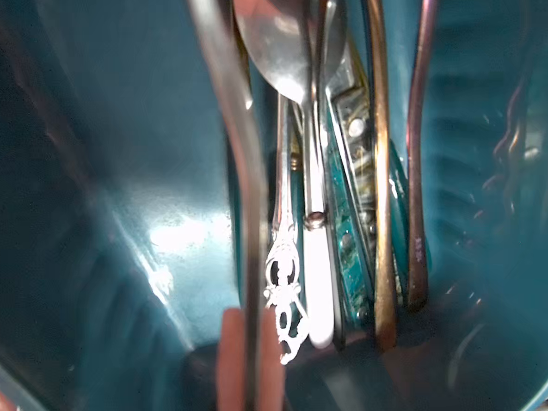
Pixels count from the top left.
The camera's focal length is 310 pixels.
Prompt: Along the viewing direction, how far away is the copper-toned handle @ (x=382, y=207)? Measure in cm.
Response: 13.4 cm

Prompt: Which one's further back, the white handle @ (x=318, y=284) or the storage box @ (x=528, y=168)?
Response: The white handle

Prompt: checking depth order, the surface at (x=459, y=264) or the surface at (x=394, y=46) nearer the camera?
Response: The surface at (x=394, y=46)

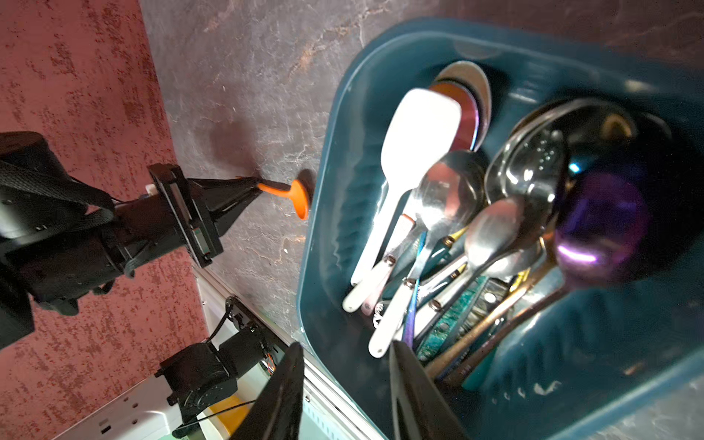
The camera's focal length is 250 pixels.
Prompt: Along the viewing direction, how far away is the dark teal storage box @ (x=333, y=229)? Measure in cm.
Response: 19.2 cm

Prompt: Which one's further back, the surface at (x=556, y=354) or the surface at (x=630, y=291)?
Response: The surface at (x=556, y=354)

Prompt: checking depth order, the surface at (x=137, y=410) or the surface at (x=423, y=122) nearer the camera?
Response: The surface at (x=423, y=122)

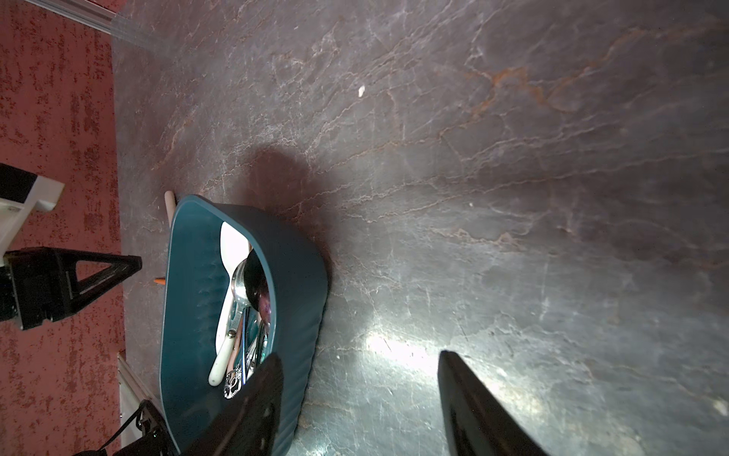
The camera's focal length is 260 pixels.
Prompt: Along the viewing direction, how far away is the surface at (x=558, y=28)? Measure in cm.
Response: 12.5 cm

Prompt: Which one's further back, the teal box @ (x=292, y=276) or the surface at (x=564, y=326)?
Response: The teal box @ (x=292, y=276)

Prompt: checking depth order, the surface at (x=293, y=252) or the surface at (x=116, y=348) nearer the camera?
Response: The surface at (x=293, y=252)

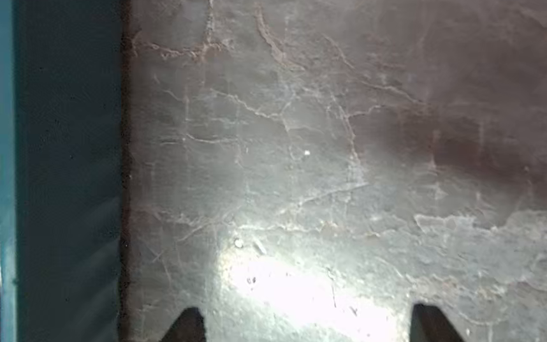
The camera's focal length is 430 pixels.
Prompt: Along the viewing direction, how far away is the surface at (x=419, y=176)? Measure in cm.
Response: 15.4 cm

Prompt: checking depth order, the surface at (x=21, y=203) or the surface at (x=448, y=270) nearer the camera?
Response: The surface at (x=21, y=203)

